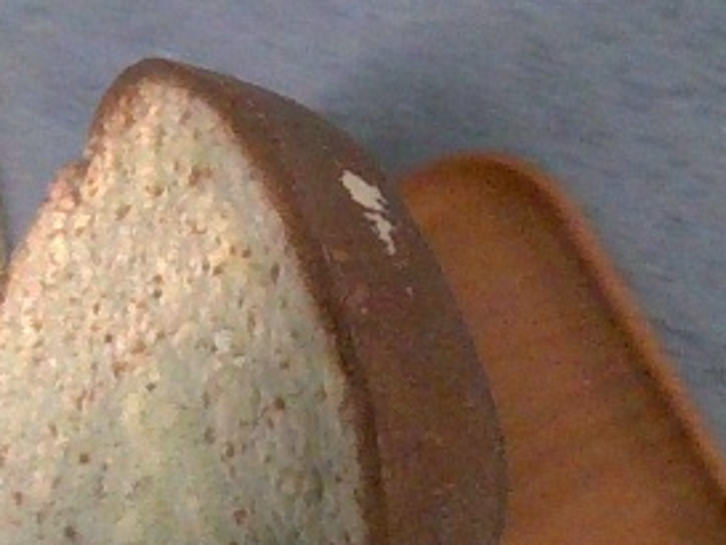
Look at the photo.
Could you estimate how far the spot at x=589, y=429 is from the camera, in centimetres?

25.4 centimetres.

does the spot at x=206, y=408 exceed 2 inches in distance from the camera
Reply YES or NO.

YES.

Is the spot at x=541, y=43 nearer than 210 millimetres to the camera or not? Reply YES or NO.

NO.

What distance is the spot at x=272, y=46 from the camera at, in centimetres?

36.4 centimetres.

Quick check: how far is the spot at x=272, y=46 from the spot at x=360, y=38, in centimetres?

3.6 centimetres.

